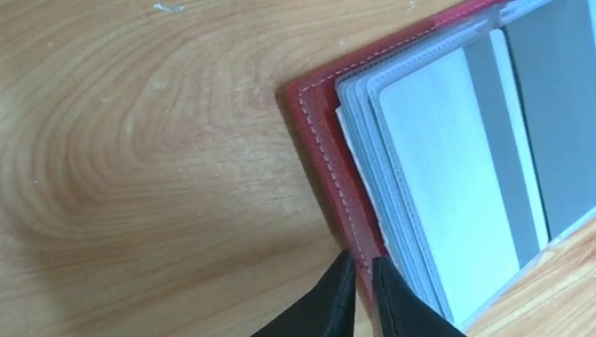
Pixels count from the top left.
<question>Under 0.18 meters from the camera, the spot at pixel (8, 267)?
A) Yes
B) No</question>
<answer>A</answer>
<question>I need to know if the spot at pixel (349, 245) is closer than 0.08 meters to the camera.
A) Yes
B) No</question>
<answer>B</answer>
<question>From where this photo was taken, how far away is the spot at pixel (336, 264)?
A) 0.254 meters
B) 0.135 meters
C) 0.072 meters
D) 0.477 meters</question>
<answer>B</answer>
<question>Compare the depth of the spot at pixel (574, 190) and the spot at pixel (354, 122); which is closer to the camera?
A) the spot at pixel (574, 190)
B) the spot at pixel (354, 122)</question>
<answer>B</answer>
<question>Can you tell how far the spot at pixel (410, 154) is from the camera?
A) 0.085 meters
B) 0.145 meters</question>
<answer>B</answer>
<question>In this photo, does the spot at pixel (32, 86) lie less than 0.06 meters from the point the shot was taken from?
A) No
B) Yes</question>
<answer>A</answer>
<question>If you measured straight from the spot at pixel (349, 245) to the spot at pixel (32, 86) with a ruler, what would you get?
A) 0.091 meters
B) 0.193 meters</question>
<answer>A</answer>
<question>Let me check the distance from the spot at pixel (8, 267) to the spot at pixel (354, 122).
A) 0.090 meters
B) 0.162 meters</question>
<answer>A</answer>
